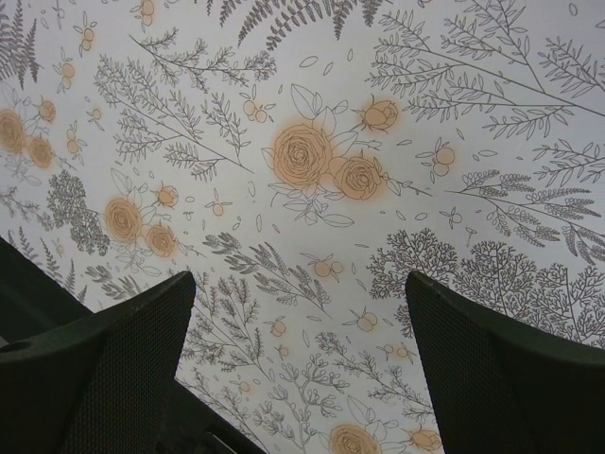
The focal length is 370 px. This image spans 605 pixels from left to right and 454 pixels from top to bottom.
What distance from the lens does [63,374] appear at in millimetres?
69

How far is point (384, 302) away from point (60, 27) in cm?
32.6

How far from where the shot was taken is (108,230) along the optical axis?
12.72 inches

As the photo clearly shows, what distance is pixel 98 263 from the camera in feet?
1.106

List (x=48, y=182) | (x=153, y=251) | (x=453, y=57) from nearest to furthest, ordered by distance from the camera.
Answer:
(x=453, y=57)
(x=153, y=251)
(x=48, y=182)

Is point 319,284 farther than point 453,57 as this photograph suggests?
Yes

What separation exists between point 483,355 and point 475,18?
18.2 centimetres

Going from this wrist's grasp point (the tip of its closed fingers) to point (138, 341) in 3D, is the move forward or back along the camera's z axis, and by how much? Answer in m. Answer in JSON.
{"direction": "back", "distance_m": 0.050}

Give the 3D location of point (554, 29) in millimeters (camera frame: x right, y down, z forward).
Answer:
(124, -99, 181)

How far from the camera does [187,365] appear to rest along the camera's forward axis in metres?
0.325

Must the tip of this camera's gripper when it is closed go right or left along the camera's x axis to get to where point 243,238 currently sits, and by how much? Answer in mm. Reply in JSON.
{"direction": "left", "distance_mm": 42}

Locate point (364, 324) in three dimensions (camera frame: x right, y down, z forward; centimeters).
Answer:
(4.2, 6.4, 25.4)

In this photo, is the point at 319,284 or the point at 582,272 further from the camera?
the point at 319,284

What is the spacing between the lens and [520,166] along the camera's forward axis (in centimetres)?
19.9

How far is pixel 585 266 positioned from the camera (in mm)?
199

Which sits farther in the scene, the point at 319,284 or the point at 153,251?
the point at 153,251

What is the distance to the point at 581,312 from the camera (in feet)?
0.671

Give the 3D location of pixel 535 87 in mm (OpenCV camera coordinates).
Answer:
(120, -74, 189)

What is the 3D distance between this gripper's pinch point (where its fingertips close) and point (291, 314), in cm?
13.2

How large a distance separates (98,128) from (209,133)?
0.352 ft

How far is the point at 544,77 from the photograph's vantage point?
0.611ft

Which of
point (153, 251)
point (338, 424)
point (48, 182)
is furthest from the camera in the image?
point (48, 182)

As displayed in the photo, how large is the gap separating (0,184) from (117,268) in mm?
159

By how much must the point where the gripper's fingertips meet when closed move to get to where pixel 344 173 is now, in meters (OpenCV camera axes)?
(0.028, -0.056, 0.086)

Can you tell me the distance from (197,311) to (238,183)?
0.117m

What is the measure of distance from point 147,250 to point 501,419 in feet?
0.955

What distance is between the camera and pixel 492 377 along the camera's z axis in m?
0.082
